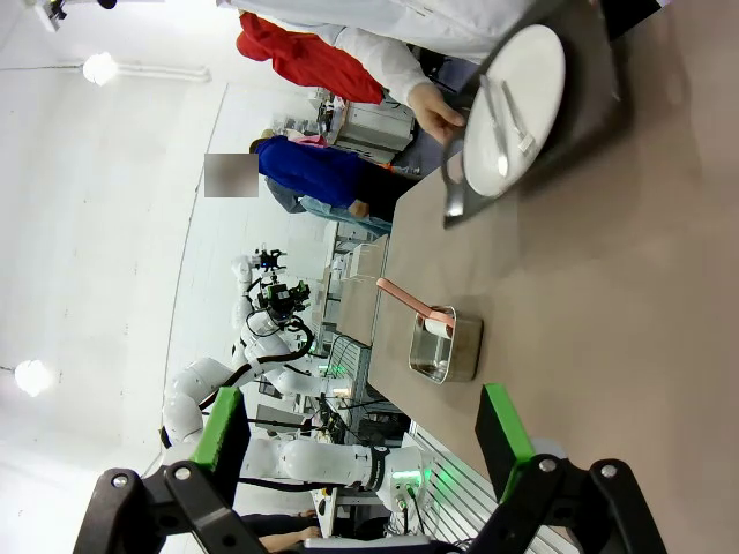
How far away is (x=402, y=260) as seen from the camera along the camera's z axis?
1163mm

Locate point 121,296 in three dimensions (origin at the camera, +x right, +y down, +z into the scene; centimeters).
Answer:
(-288.3, 13.6, 427.8)

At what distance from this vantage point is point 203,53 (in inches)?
160.06

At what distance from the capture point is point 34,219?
389.5cm

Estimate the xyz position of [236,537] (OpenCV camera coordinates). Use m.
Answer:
(-0.032, 0.060, 0.083)

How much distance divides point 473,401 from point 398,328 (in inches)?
18.08

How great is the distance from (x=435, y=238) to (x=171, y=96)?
4813 millimetres

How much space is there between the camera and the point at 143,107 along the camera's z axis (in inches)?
168.29

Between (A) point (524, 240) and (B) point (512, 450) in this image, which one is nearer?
(B) point (512, 450)

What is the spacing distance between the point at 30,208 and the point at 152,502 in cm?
566.6

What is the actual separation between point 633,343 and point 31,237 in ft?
18.584

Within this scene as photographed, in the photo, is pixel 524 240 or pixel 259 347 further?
pixel 259 347

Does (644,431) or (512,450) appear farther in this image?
(644,431)

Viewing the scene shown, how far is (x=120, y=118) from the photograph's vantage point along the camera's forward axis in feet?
13.759

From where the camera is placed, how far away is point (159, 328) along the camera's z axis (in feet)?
14.501

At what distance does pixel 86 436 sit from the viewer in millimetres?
4075

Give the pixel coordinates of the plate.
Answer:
(516, 110)

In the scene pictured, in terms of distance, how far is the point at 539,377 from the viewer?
1.617 feet
